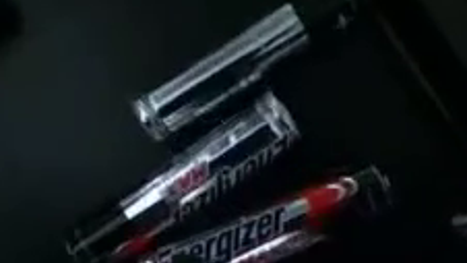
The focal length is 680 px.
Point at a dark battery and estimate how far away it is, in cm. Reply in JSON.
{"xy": [244, 143], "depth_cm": 11.2}
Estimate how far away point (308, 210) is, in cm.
11.1
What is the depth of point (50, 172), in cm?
12.2
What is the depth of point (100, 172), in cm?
12.1
